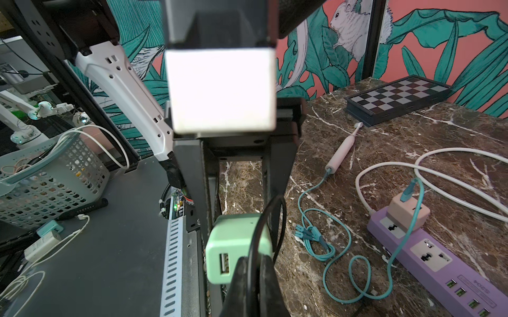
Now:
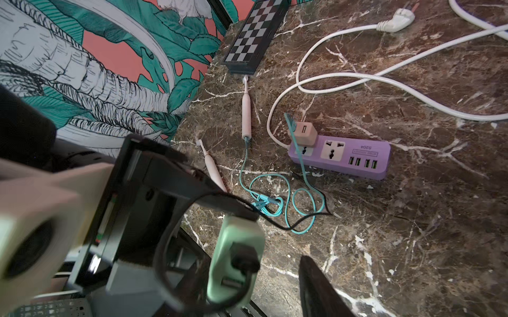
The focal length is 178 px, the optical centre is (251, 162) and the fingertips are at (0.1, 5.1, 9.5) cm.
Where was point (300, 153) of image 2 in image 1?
[386, 227]
